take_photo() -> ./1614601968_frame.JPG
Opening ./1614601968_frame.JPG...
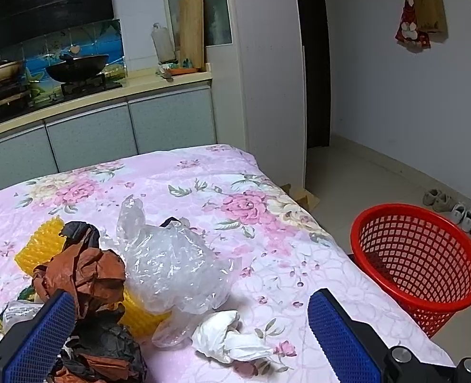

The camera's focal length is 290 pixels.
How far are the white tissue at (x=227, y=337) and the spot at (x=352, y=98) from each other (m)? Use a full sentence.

Taking depth into account, the white tissue at (x=227, y=337) and the spot at (x=352, y=98) are 2.41 m apart.

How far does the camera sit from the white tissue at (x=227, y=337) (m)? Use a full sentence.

The picture puts the white tissue at (x=227, y=337) at a depth of 0.19 m.

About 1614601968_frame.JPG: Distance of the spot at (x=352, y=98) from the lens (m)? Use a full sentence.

The distance from the camera to the spot at (x=352, y=98) is 2.21 m.

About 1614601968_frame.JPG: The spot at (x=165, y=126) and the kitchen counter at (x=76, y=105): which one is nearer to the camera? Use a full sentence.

In the depth comparison of the spot at (x=165, y=126) and the kitchen counter at (x=76, y=105), the closer one is the kitchen counter at (x=76, y=105).

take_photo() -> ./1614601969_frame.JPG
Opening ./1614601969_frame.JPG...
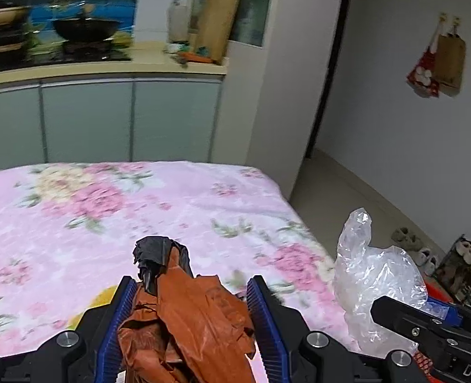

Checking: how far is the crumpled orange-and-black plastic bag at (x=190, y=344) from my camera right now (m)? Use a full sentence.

The estimated depth of the crumpled orange-and-black plastic bag at (x=190, y=344) from the camera is 0.08 m.

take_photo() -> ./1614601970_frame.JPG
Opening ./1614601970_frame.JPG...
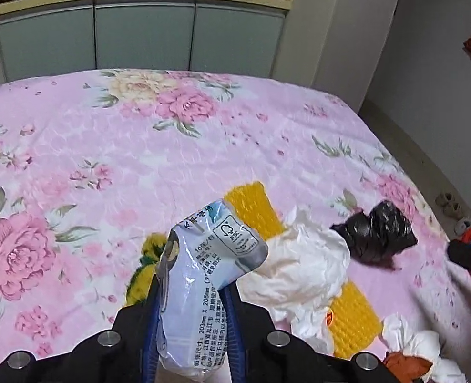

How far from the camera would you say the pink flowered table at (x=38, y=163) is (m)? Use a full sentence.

The pink flowered table at (x=38, y=163) appears at a camera distance of 0.24 m.

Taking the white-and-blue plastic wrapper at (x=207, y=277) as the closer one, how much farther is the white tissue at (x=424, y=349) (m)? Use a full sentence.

The front-to-back separation from the white-and-blue plastic wrapper at (x=207, y=277) back to the white tissue at (x=424, y=349) is 0.07 m.

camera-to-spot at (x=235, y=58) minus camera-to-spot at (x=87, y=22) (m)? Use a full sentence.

The front-to-back separation from the spot at (x=87, y=22) back to the spot at (x=235, y=58) is 0.33 m.

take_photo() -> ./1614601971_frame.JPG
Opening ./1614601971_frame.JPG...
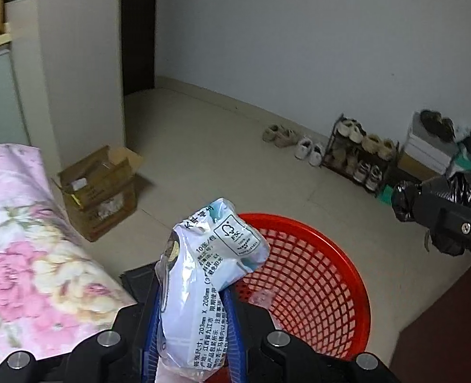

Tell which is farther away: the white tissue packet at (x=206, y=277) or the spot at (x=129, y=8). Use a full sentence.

Of the white tissue packet at (x=206, y=277) and the spot at (x=129, y=8), the one sitting further away is the spot at (x=129, y=8).

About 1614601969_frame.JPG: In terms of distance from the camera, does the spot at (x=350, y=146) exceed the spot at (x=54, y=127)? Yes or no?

yes

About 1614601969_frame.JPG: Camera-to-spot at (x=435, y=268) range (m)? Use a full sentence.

The estimated depth of the spot at (x=435, y=268) from the camera is 1.50 m.

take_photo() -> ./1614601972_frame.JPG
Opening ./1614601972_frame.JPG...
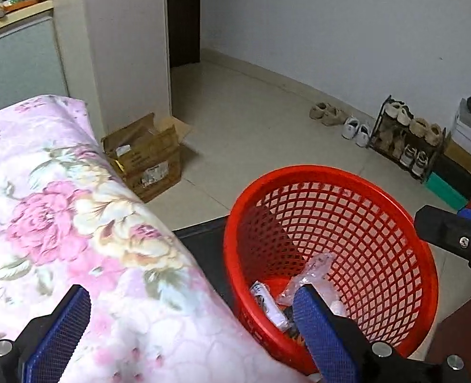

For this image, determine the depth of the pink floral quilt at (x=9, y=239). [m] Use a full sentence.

The depth at the pink floral quilt at (x=9, y=239) is 0.17 m.

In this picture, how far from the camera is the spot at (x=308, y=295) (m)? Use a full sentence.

The estimated depth of the spot at (x=308, y=295) from the camera is 0.10 m.

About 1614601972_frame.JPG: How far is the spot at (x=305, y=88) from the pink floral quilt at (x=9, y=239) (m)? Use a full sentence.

The pink floral quilt at (x=9, y=239) lies at a distance from the spot at (x=305, y=88) of about 1.99 m.

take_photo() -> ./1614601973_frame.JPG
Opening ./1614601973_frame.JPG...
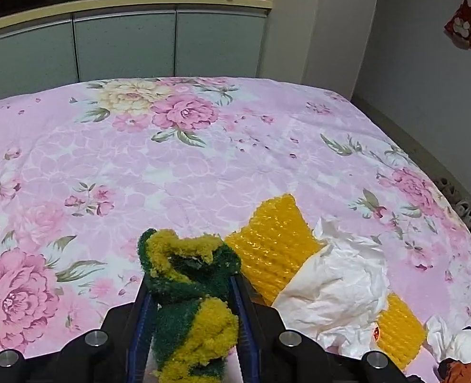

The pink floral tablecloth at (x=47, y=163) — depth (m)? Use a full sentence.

In camera coordinates, the pink floral tablecloth at (x=47, y=163) has a depth of 0.24 m.

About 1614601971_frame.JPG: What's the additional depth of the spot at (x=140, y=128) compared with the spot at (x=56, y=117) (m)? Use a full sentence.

The depth of the spot at (x=140, y=128) minus the depth of the spot at (x=56, y=117) comes out to 0.90 m.

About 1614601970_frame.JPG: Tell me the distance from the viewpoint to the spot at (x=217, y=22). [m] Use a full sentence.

From the lens, the spot at (x=217, y=22) is about 0.98 m away.

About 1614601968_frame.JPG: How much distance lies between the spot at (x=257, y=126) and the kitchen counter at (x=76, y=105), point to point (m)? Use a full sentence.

The spot at (x=257, y=126) and the kitchen counter at (x=76, y=105) are 0.73 m apart.

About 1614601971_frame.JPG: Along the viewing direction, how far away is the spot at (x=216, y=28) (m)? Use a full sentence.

The spot at (x=216, y=28) is at a depth of 1.83 m.

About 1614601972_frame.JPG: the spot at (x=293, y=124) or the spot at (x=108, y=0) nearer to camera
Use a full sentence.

Of the spot at (x=293, y=124) and the spot at (x=108, y=0), the lower depth value goes to the spot at (x=108, y=0).

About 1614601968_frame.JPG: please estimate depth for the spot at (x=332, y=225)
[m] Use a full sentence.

From the lens, the spot at (x=332, y=225) is about 1.48 m away.

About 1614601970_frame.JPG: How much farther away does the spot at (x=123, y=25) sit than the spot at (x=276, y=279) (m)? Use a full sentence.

The depth of the spot at (x=123, y=25) minus the depth of the spot at (x=276, y=279) comes out to 0.68 m.

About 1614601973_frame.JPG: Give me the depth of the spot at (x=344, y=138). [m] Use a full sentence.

The camera is separated from the spot at (x=344, y=138) by 0.36 m.

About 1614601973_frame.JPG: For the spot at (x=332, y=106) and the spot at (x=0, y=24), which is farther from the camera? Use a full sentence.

Seen from the camera, of the spot at (x=332, y=106) and the spot at (x=0, y=24) the further one is the spot at (x=0, y=24).

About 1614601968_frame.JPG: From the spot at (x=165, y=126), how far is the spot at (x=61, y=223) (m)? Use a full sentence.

The spot at (x=165, y=126) and the spot at (x=61, y=223) sit about 1.06 m from each other.

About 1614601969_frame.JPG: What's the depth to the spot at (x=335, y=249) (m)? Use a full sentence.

The camera is separated from the spot at (x=335, y=249) by 1.54 m.

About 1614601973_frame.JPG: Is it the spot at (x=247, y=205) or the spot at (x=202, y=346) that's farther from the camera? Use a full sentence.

Depth comparison of the spot at (x=247, y=205) and the spot at (x=202, y=346): the farther is the spot at (x=247, y=205).

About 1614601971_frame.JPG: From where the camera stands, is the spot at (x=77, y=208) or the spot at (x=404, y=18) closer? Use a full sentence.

From the camera's viewpoint, the closer of the spot at (x=77, y=208) and the spot at (x=404, y=18) is the spot at (x=77, y=208).

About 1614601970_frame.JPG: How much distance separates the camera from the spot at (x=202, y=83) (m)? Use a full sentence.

The spot at (x=202, y=83) is at a depth of 0.41 m.

